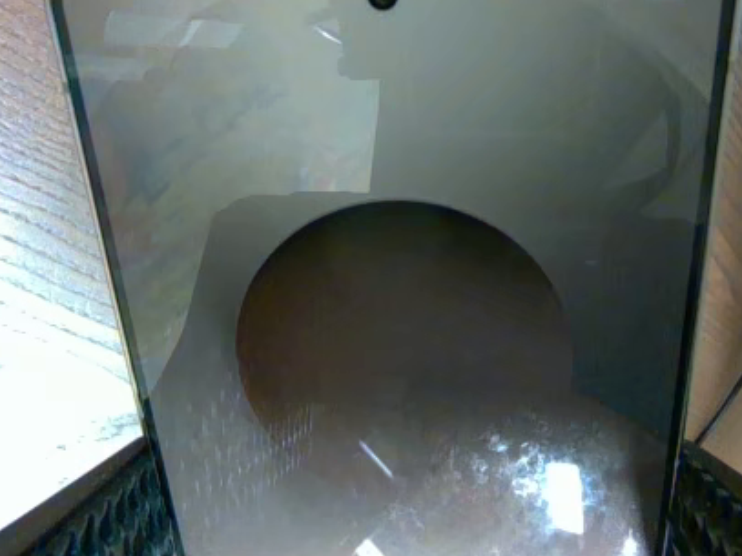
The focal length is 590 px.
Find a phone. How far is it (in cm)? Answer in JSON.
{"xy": [398, 124], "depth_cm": 6.7}
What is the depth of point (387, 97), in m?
0.07
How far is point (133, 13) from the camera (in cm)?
6.4
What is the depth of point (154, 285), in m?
0.07
